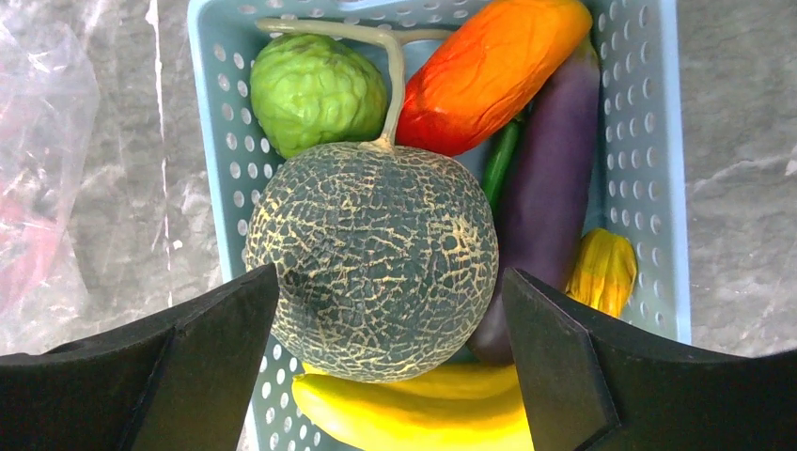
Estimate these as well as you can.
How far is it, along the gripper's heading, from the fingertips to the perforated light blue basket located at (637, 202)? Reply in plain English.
Looking down the gripper's axis, the fingertips are behind the perforated light blue basket located at (637, 202) by 46 mm.
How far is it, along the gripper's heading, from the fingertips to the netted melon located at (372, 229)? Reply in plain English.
Looking down the gripper's axis, the fingertips are behind the netted melon located at (372, 229) by 13 mm.
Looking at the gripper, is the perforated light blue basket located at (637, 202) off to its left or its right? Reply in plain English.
To line up with the perforated light blue basket located at (637, 202), the gripper must shift right.
